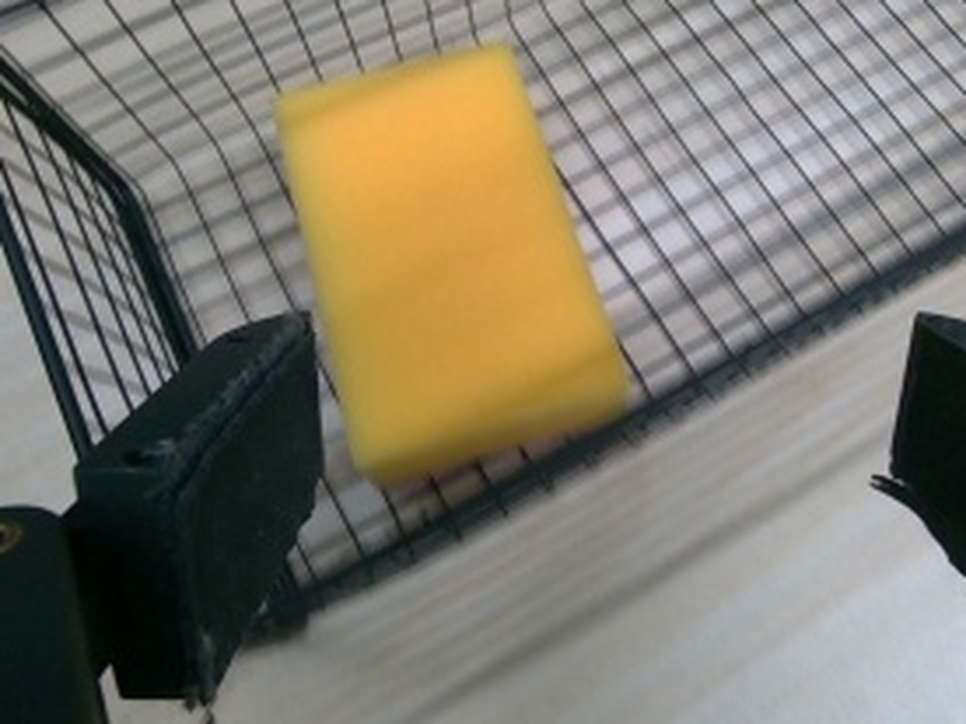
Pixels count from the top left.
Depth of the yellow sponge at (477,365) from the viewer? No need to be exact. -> The yellow sponge at (477,365) sits about 18cm away.
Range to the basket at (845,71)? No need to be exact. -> That's 25cm.
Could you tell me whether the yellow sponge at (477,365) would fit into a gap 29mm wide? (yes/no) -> No
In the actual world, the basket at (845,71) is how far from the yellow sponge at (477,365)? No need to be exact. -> roughly 16cm
